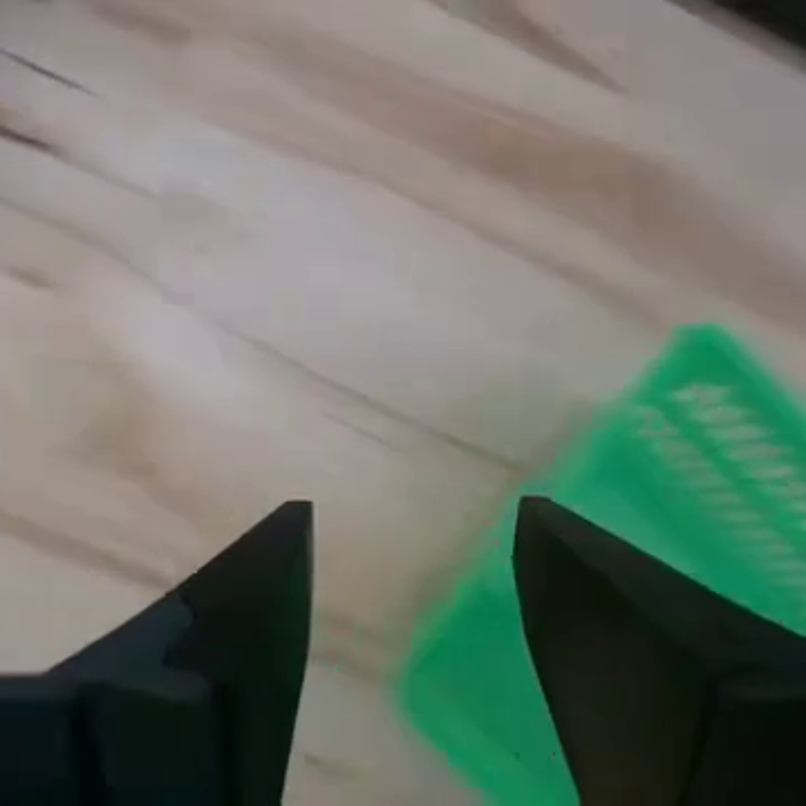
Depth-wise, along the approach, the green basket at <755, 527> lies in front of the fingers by 7.8 cm.
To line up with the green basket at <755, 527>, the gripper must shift right.
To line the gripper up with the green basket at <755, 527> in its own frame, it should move 10.3 cm to the right and 4.5 cm down.
